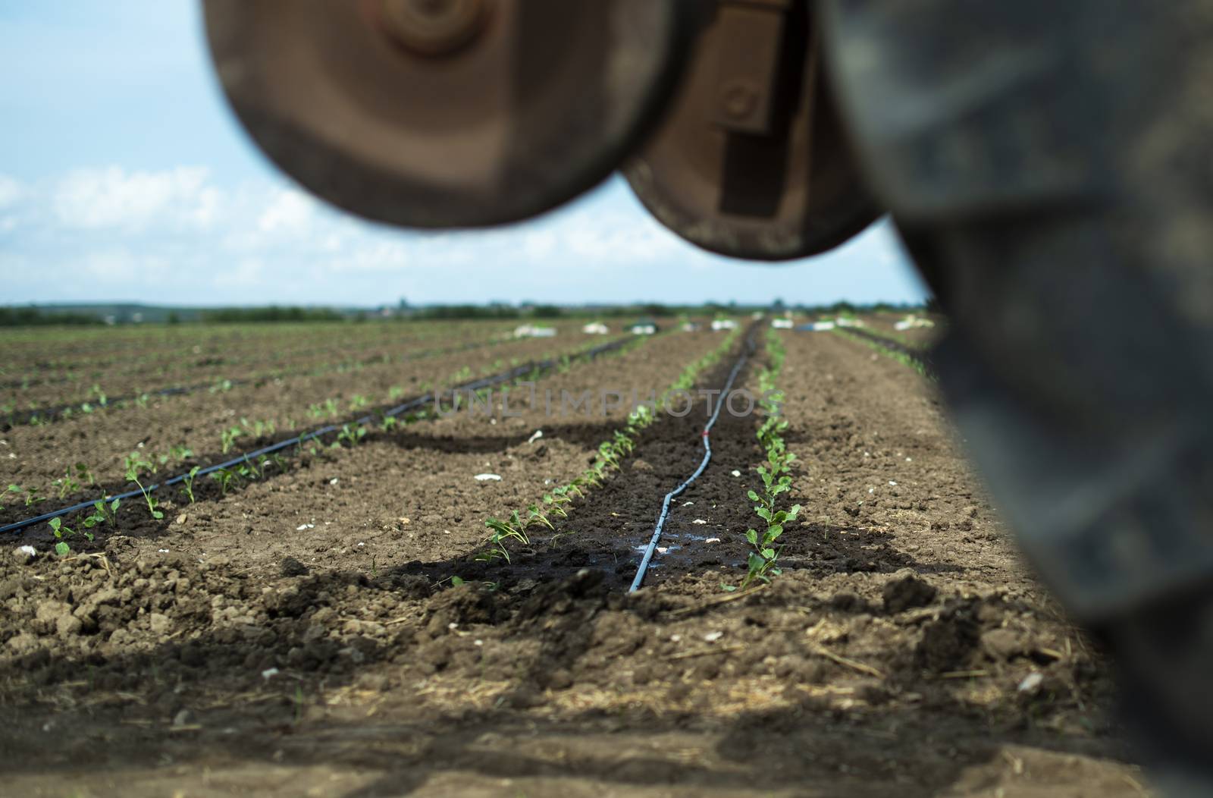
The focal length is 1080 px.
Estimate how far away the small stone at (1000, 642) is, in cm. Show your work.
Opposite edges: (981, 645), (1025, 645)
Actual size ≈ 13.2 cm
Size in pixels = 1025 − 981 = 44 px
Depth = focal length × actual size / size in pixels = 1080 × 13.2 / 44 = 324.0 cm
